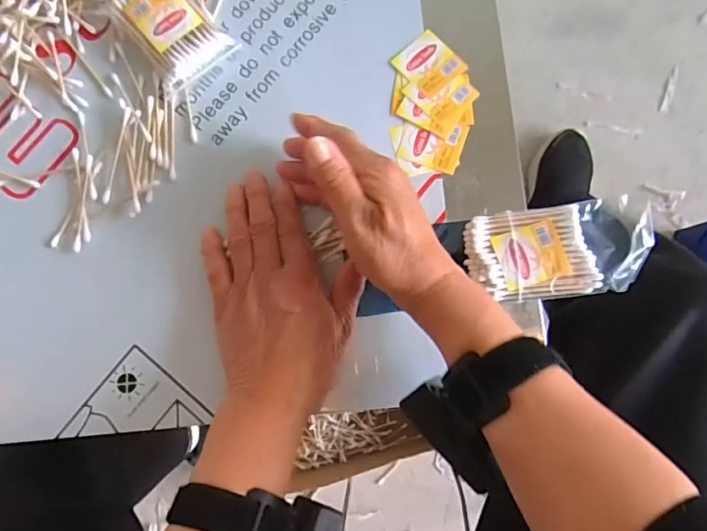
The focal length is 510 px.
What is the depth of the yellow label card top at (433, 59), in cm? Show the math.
Opposite edges: (406, 46), (446, 85)
Physical size ≈ 4.2 cm
Size in the image = √((446 − 406)² + (85 − 46)²) = 56 px
Distance from the camera = focal length × physical size ÷ size in the image = 510 × 4.2 ÷ 56 = 38.2 cm
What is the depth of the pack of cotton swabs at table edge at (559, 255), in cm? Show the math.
Opposite edges: (463, 261), (655, 239)
Physical size ≈ 13.2 cm
Size in the image = √((655 − 463)² + (261 − 239)²) = 193 px
Distance from the camera = focal length × physical size ÷ size in the image = 510 × 13.2 ÷ 193 = 34.9 cm
